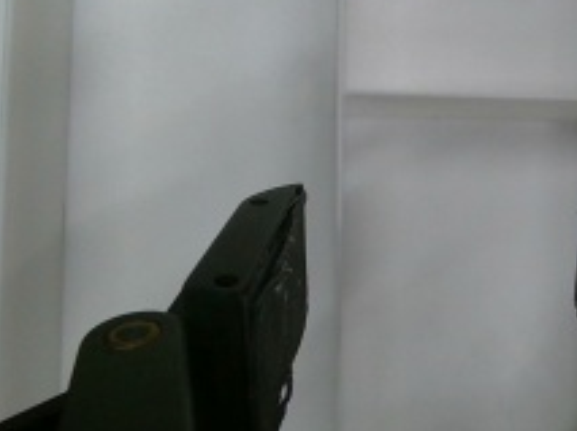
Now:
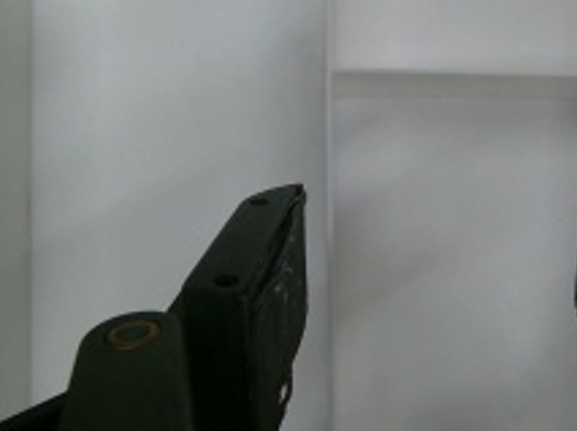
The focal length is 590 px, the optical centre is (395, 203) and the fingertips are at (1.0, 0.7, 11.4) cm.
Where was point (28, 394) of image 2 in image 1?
[57, 384]
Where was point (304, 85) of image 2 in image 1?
[317, 104]
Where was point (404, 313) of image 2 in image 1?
[407, 313]
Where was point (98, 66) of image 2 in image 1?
[130, 83]
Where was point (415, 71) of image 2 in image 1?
[419, 94]
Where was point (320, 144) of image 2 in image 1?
[330, 156]
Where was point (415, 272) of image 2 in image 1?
[418, 275]
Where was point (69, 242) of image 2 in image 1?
[98, 240]
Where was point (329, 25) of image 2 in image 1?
[340, 52]
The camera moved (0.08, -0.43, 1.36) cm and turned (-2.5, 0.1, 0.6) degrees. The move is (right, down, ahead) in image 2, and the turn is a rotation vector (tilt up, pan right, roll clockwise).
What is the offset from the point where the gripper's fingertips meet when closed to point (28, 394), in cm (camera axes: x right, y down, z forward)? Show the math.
Match in image 1: (57, 384)
Lens distortion: small
Corrected for the turn = (57, 384) rotated by (2.5, -0.1, -0.6) degrees = (62, 360)
Parallax in x = 62 - 28 = 34 px
Pixels from centre = 62 - 395 = -333 px
Depth = (focal length * move right - pixels from centre * move ahead) / parallax = (590 * 0.08 - (-333) * 1.36) / 34 = (47.2 - (-452.88)) / 34 = 500.08 / 34 = 14.7 cm
Right of the camera ~ -9.3 cm
Down from the camera ~ 4.8 cm
From the fingertips = (right, down, depth) - fingertips = (-9.3, 4.8, 14.7) - (1.0, 0.7, 11.4) = (-10.3, 4.1, 3.3) cm
Between the fingers? no
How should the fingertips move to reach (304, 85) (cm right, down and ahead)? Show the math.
Match in image 1: (317, 104)
Lens distortion: small
Corrected for the turn = (317, 104) rotated by (2.5, -0.1, -0.6) degrees = (314, 78)
Parallax in x = 314 - 304 = 10 px
Pixels from centre = 314 - 395 = -81 px
Depth = (focal length * move right - pixels from centre * move ahead) / parallax = (590 * 0.08 - (-81) * 1.36) / 10 = (47.2 - (-110.16)) / 10 = 157.36 / 10 = 15.7 cm
Right of the camera = (x - centre x) * depth / focal length = (304 - 395) * 15.7 / 590 = -2.4 cm
Down from the camera = (y - centre y) * depth / focal length = (85 - 203) * 15.7 / 590 = -3.1 cm
From the fingertips = (right, down, depth) - fingertips = (-2.4, -3.1, 15.7) - (1.0, 0.7, 11.4) = (-3.4, -3.8, 4.3) cm
Between the fingers? no
